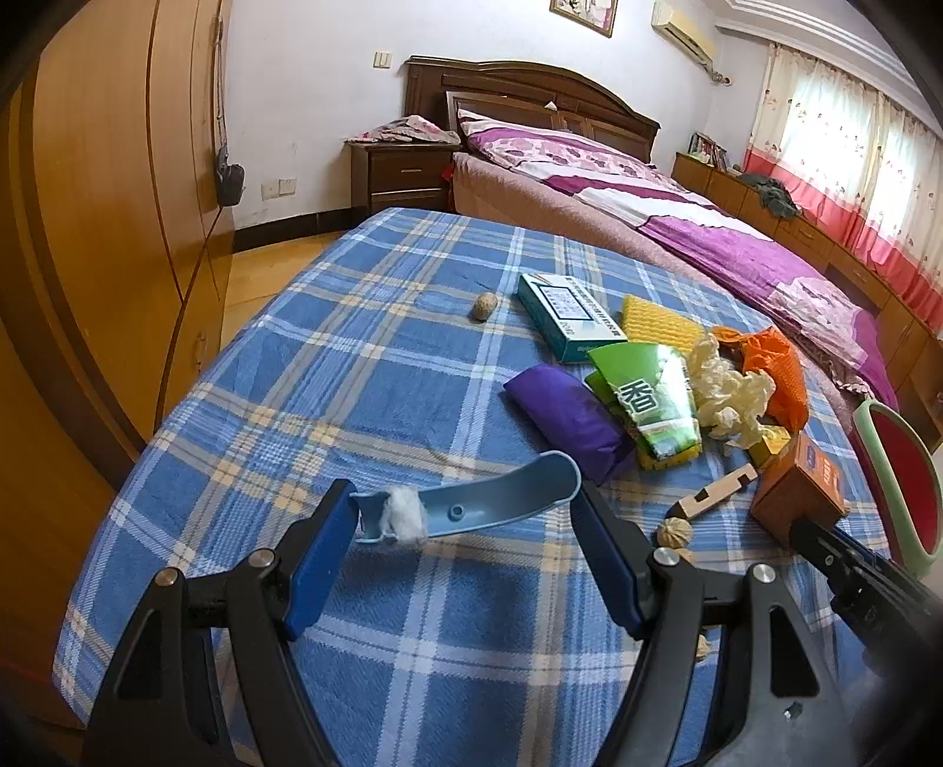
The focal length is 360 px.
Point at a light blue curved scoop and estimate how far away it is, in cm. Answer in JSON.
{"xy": [479, 504], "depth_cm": 11.9}
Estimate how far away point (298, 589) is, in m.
0.062
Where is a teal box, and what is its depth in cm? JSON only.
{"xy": [561, 307], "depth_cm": 24.0}
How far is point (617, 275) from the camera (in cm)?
35.2
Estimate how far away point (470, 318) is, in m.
0.250
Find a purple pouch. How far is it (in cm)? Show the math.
Position in the image: (567, 413)
Edge pixels: (547, 439), (596, 397)
Size in pixels = √((596 - 547)² + (439 - 397)²) = 65 px
Physical size ≈ 3.2 cm
Depth = focal length × physical size / size in pixels = 360 × 3.2 / 65 = 17.7 cm
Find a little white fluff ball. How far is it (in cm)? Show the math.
Position in the image: (404, 520)
Edge pixels: (381, 515), (427, 515)
Size in pixels = 427 - 381 = 46 px
Physical size ≈ 1.4 cm
Depth = focal length × physical size / size in pixels = 360 × 1.4 / 46 = 11.0 cm
